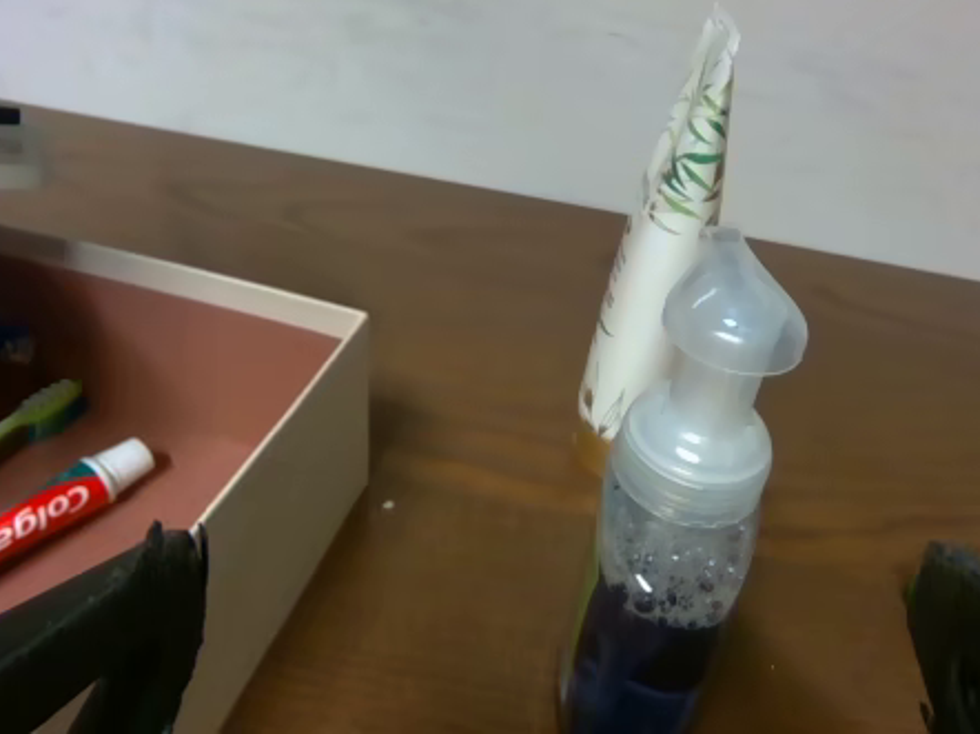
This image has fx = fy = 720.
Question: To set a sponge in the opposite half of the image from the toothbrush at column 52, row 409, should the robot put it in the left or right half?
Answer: Right

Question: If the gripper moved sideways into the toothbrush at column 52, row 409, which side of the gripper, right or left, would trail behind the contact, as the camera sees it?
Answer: Right

